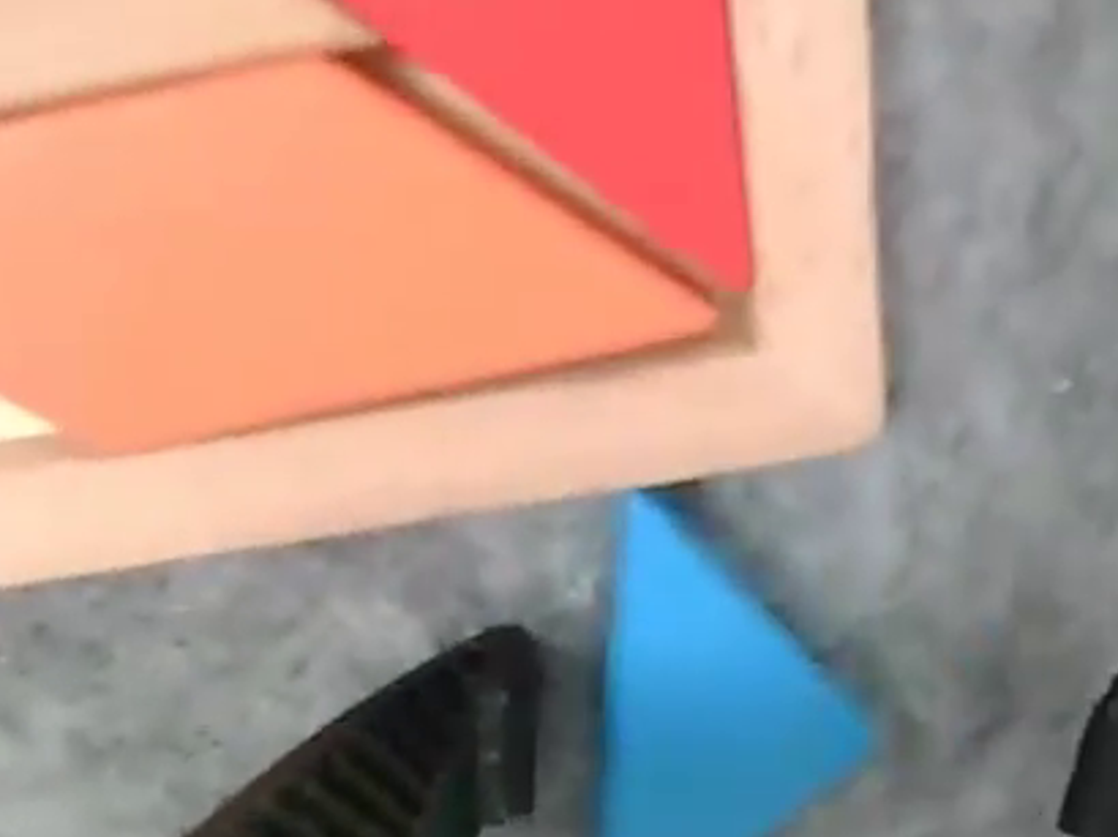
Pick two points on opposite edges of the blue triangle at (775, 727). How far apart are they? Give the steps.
True size ≈ 2.4 cm
Opposite edges: (601, 717), (870, 733)
Apparent size = sqrt((870 - 601)^2 + (733 - 717)^2) = 269 px
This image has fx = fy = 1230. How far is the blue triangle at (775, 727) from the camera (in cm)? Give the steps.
Distance = focal length * true size / apparent size = 1230 * 2.4 / 269 = 11.0 cm
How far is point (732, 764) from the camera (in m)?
0.11
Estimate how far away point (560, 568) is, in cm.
11.2
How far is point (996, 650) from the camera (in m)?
0.12
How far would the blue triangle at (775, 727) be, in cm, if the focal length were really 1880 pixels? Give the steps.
Distance = focal length * true size / apparent size = 1880 * 2.4 / 269 = 16.8 cm
